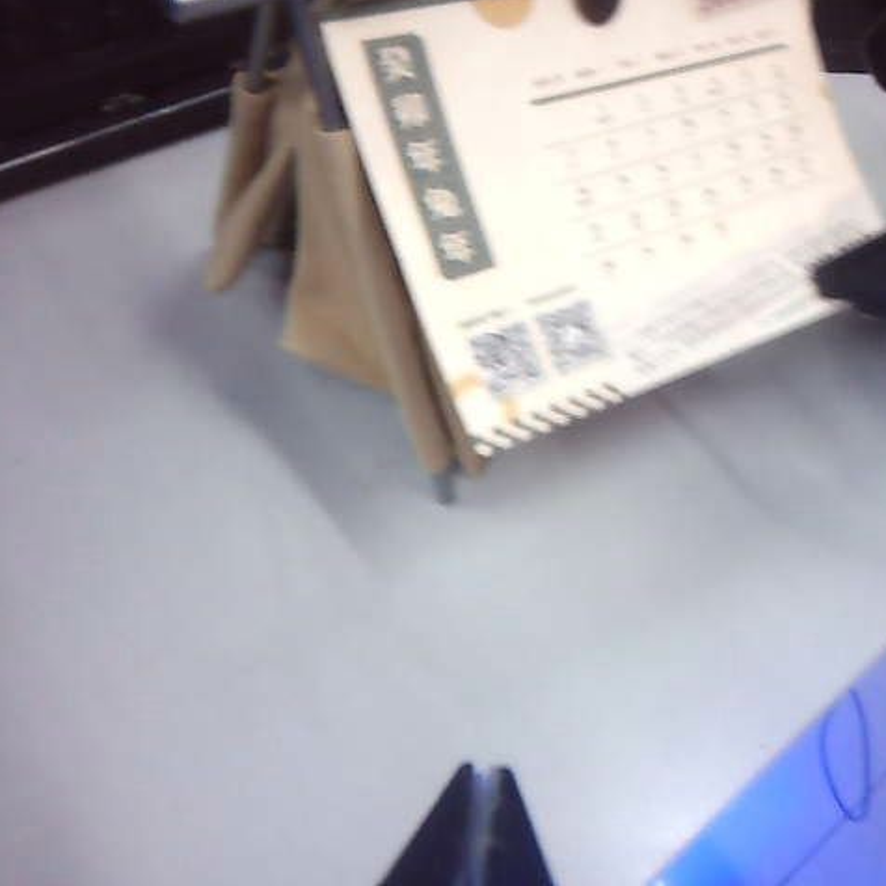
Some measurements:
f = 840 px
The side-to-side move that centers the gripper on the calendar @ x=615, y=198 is 2.2 cm right.
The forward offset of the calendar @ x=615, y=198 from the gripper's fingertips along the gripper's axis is 19.9 cm.
